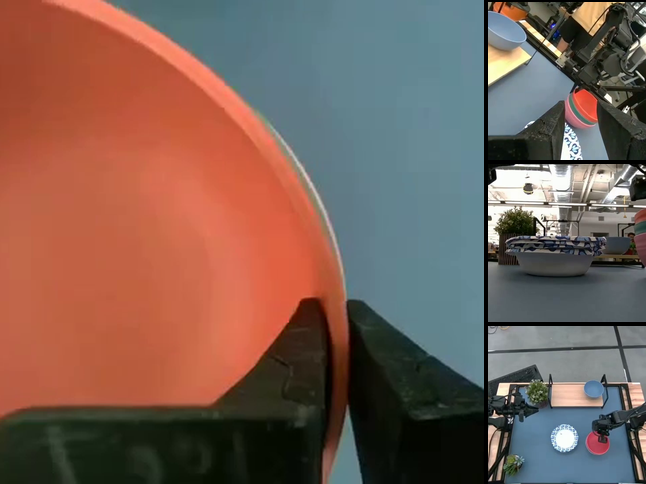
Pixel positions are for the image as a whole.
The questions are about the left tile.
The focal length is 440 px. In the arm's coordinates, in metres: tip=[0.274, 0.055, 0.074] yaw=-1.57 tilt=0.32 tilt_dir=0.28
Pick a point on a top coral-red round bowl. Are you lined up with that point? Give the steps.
Top coral-red round bowl: pixel (62, 230)
Spot straight below the gripper: (330, 283)
Gap right in the picture ~ -0.076 m
Gap up in the picture ~ 0.021 m
Picture right, in the arm's axes = (cos(yaw), sin(yaw)) = (cos(-1.57), sin(-1.57)) = (0.001, -1.000)
Picture up, in the arm's axes = (-sin(yaw), cos(yaw)) = (1.000, 0.001)
Move = gap right * picture right + gap up * picture up = -0.076 * (0.001, -1.000) + 0.021 * (1.000, 0.001) = (0.021, 0.076) m
New position = tip + move = (0.274, 0.055) + (0.021, 0.076) = (0.295, 0.131) m
Length of the move = sqrt(0.021**2 + 0.076**2) = 0.079 m
Lined up (within 0.02 m)? 0.079 >= 0.02, so no
